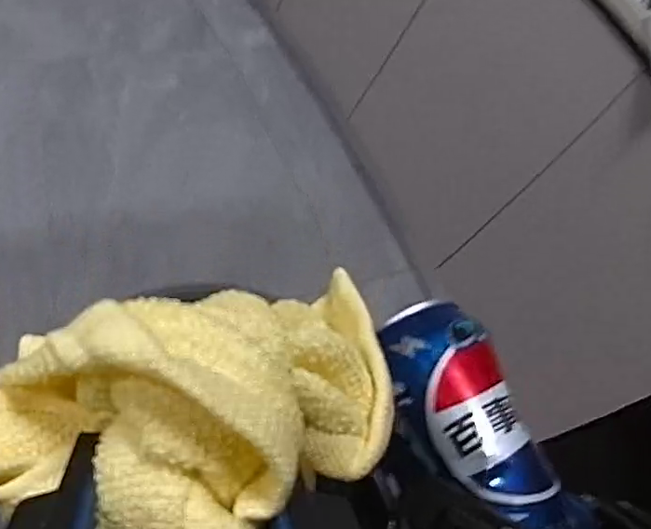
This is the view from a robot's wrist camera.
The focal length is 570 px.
point (x=363, y=179) observed depth	1.49 meters.
relative depth point (x=434, y=243) wrt point (x=608, y=345)	0.35 meters.
point (x=264, y=76) distance to camera	1.55 meters.
distance from camera to point (x=224, y=397)	0.10 meters.
